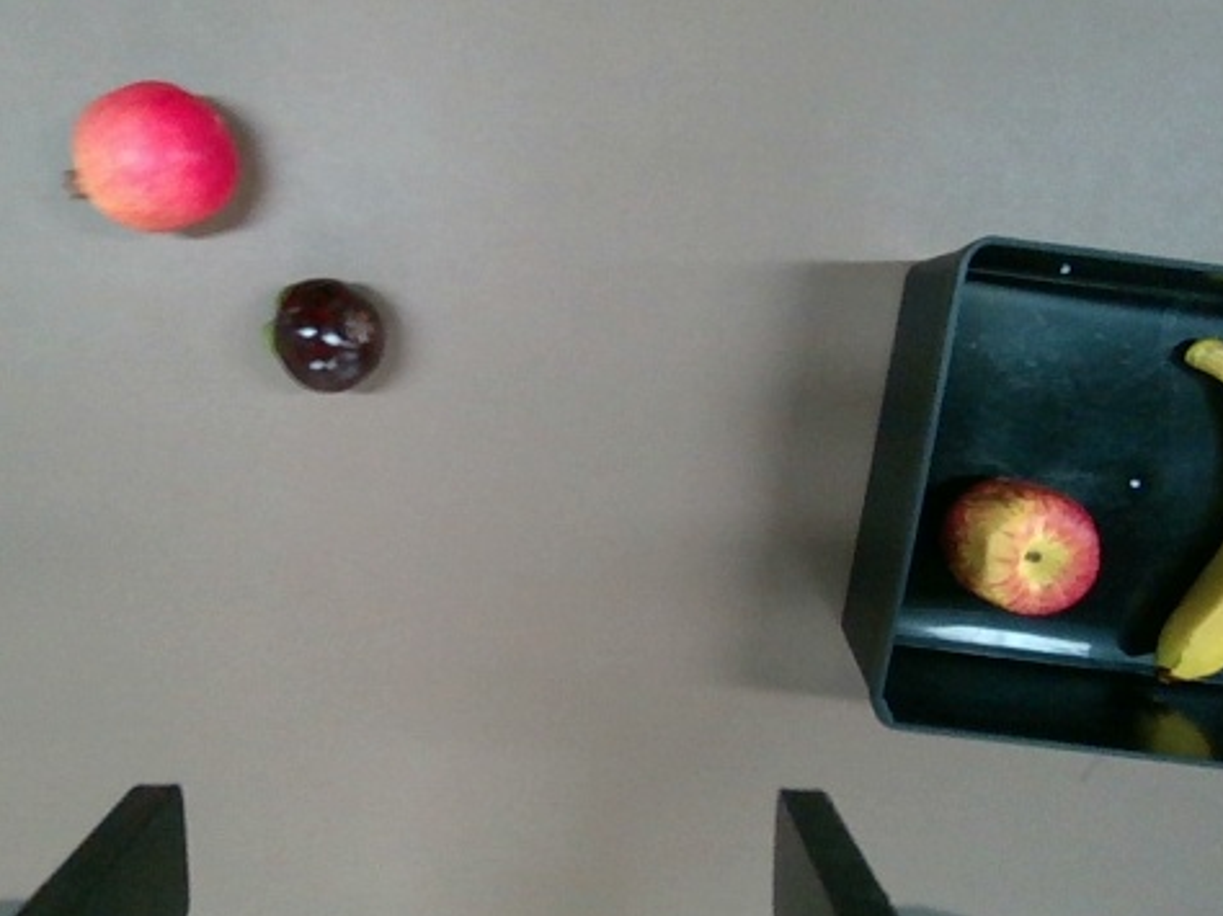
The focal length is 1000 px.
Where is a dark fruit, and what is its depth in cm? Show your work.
Location: (328, 331)
Opposite edges: (272, 335), (383, 335)
Apparent size = 383 − 272 = 111 px
True size ≈ 5.7 cm
Depth = focal length × true size / apparent size = 1000 × 5.7 / 111 = 51.4 cm
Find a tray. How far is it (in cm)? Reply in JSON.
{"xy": [886, 478], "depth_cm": 53.9}
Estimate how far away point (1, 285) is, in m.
0.572
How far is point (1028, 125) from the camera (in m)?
0.535
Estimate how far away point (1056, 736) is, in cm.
50.3
